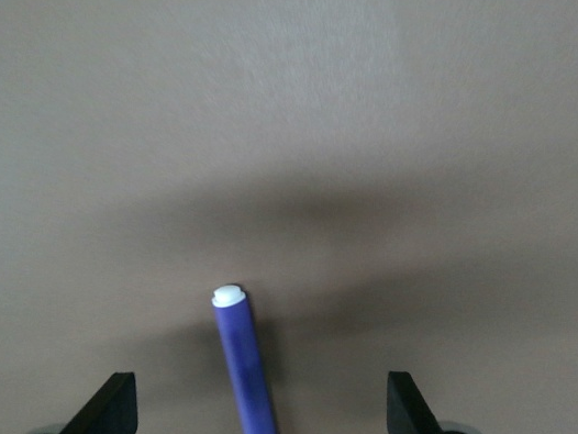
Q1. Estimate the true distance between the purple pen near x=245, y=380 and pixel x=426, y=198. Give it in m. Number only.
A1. 0.115

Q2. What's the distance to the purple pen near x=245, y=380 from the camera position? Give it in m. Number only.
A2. 0.194

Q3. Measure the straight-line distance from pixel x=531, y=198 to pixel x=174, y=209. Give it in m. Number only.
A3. 0.153

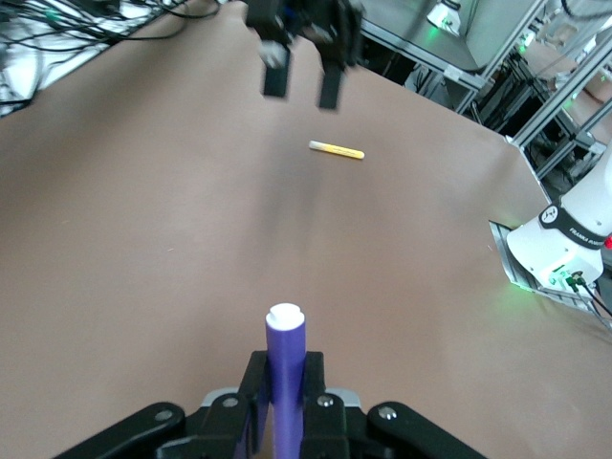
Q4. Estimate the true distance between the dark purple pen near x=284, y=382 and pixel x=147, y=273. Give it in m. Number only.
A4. 0.363

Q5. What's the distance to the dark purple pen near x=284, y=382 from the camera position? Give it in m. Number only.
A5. 0.146

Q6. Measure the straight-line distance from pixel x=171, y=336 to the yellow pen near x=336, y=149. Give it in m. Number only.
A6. 0.513

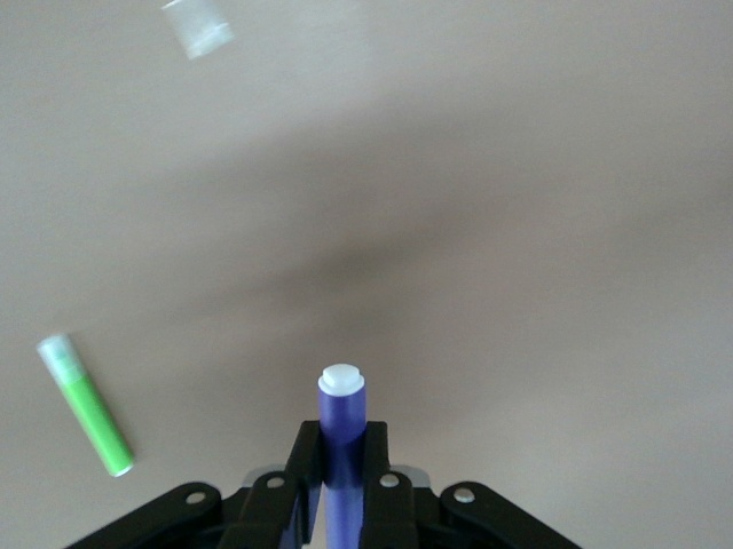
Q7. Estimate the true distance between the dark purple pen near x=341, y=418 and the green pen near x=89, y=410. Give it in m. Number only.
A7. 0.282

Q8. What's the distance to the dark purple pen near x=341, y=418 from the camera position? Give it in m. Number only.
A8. 0.138

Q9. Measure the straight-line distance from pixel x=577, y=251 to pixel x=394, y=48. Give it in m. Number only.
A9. 0.194

